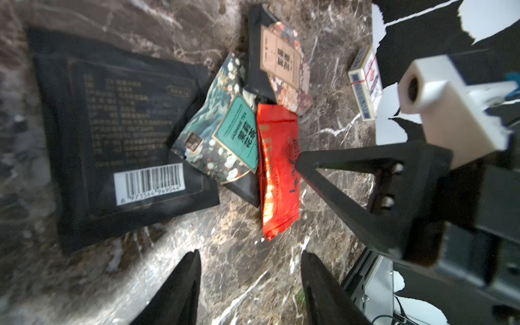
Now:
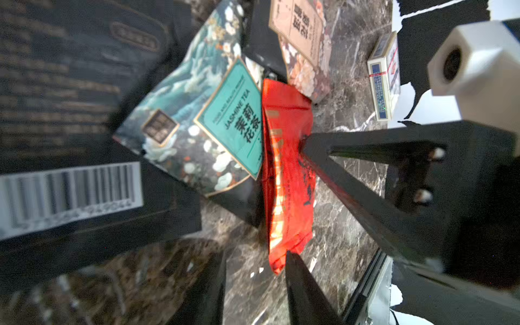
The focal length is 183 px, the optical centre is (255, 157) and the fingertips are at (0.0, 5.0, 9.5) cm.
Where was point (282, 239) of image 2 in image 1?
[272, 216]
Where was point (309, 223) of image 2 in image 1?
[296, 206]
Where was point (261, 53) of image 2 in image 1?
[256, 87]
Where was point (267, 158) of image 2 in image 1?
[261, 158]
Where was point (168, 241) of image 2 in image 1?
[199, 212]
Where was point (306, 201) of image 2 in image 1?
[291, 190]
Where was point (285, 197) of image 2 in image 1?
[274, 186]
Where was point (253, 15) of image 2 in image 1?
[249, 63]
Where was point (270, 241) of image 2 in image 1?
[263, 217]
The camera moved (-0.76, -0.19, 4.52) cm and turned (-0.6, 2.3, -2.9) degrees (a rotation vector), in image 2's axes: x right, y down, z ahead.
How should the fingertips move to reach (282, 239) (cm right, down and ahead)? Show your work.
Match in image 1: (272, 216)
Lens distortion: small
With the camera's turn undone = (272, 216) rotated by (0.6, -2.3, 2.9) degrees = (262, 214)
Shift in y = 214 - 239 = -25 px
Pixels from centre = 214 - 157 = 57 px
Depth = (focal length * move down - pixels from centre * move ahead) / shift = (183 * (-0.19) - 57 * 4.52) / (-25) = (-34.77 - 257.64) / (-25) = -292.41 / (-25) = 11.7 cm
Right of the camera ≈ 1.7 cm
Down from the camera ≈ 4.9 cm
Offset = (right, down, depth) - fingertips = (1.7, 4.9, 11.7) - (0.0, 5.0, 9.5) = (1.7, -0.1, 2.2) cm
Is that point where the fingertips would close? no
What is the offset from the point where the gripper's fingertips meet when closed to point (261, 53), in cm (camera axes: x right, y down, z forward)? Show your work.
Match in image 1: (256, 87)
Lens distortion: small
With the camera's turn undone = (256, 87) rotated by (0.6, -2.3, 2.9) degrees = (252, 85)
Shift in y = 85 - 53 = 32 px
Pixels from centre = 85 - 157 = -72 px
Depth = (focal length * move down - pixels from centre * move ahead) / shift = (183 * (-0.19) - (-72) * 4.52) / 32 = (-34.77 - (-325.44)) / 32 = 290.67 / 32 = 9.1 cm
Right of the camera ≈ 0.3 cm
Down from the camera ≈ -4.9 cm
Offset = (right, down, depth) - fingertips = (0.3, -4.9, 9.1) - (0.0, 5.0, 9.5) = (0.3, -9.9, -0.4) cm
Is that point where the fingertips would close? no
